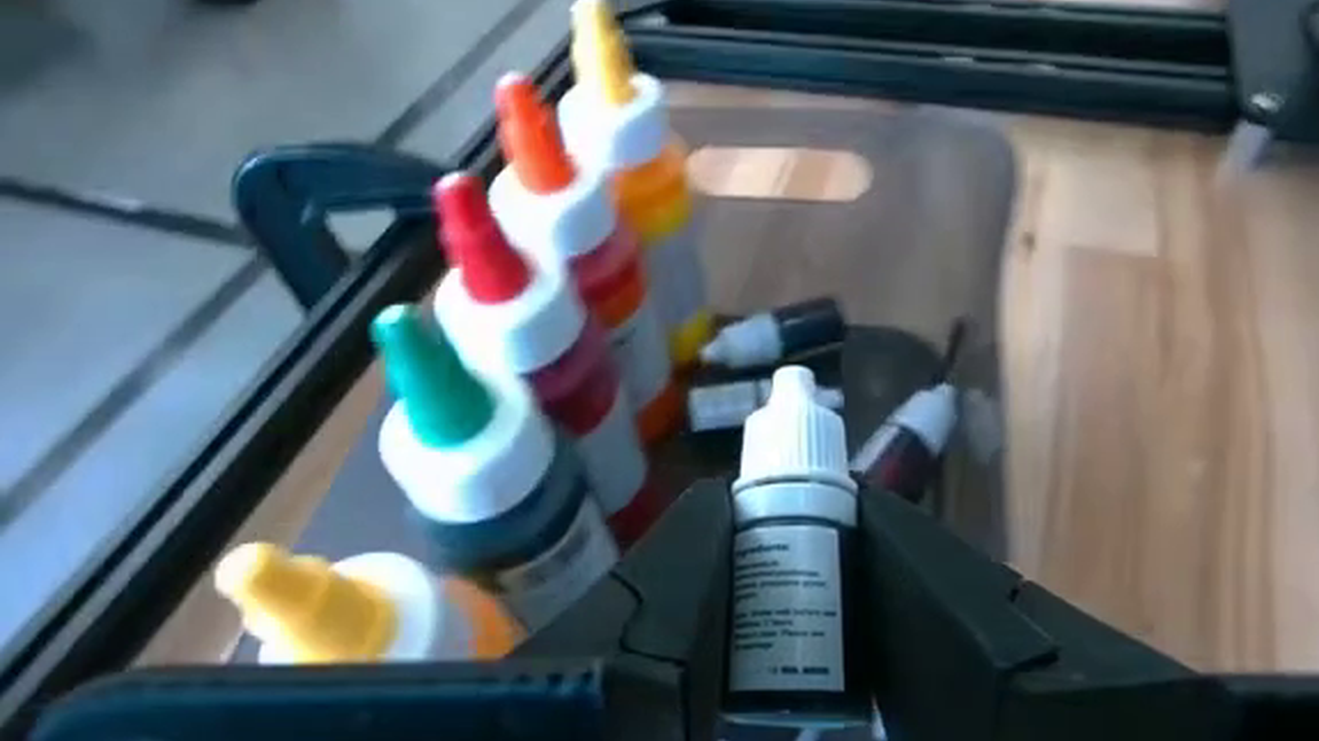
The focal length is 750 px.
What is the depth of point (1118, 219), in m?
0.30
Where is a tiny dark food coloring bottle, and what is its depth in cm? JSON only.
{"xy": [797, 671], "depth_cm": 8.7}
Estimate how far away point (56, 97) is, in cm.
225.9
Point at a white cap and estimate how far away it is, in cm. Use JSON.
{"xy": [792, 482], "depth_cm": 10.1}
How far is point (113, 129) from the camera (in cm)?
211.3
